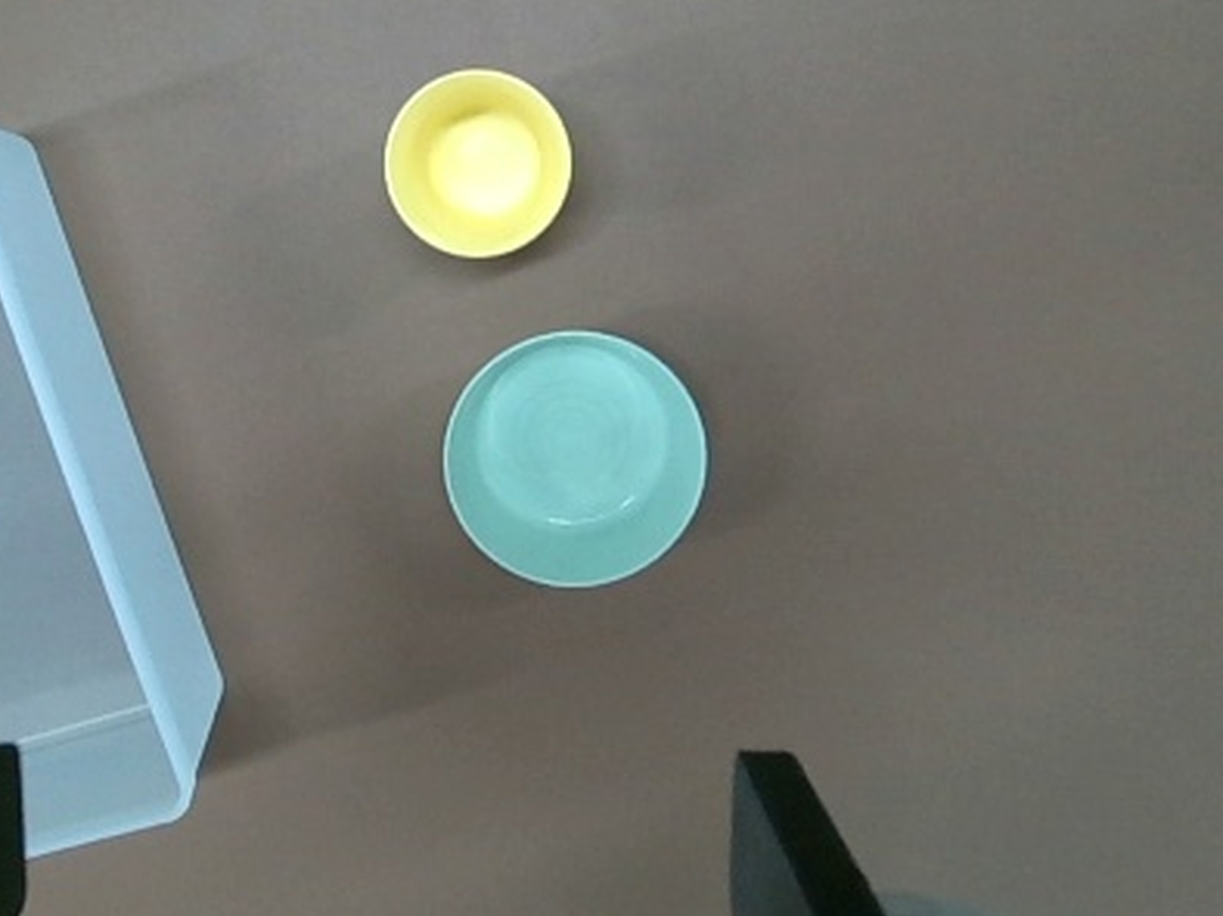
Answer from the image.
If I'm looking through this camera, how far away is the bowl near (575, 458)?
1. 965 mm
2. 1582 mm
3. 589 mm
3
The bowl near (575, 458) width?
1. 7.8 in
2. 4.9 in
2
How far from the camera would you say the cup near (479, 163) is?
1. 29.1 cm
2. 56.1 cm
2
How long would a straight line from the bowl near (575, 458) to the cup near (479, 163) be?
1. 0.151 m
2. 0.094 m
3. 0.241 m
1
